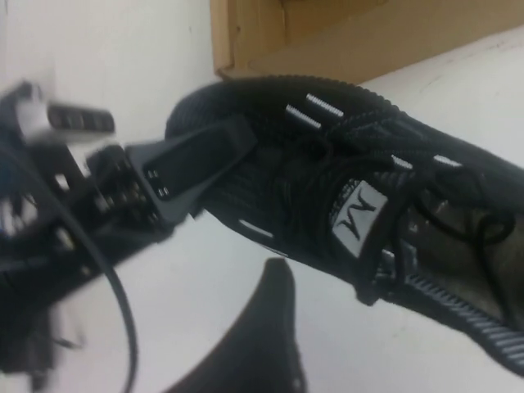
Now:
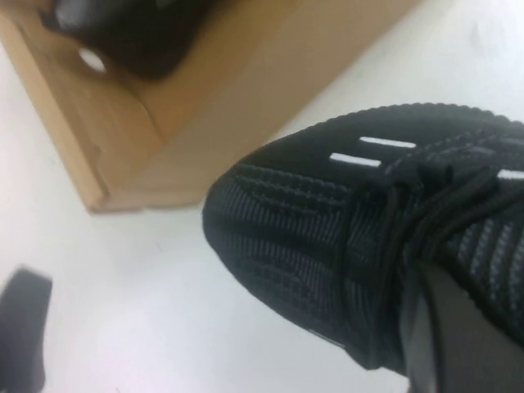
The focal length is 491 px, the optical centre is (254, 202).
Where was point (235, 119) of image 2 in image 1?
[355, 42]
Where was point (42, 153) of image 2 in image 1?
[184, 21]
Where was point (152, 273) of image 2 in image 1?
hidden
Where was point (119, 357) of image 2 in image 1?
hidden
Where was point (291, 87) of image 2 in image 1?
[411, 32]
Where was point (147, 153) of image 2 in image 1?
[272, 49]
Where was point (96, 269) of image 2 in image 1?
hidden
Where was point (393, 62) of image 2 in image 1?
[504, 46]
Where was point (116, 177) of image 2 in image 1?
[244, 56]
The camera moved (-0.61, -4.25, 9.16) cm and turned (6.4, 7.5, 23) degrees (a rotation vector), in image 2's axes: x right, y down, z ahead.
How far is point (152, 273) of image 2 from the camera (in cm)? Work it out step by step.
In image 1: hidden, so can't triangulate
Depth by eye ≈ 51.7 cm
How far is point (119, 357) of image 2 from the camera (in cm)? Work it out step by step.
In image 1: hidden, so can't triangulate
Depth by eye ≈ 54.4 cm
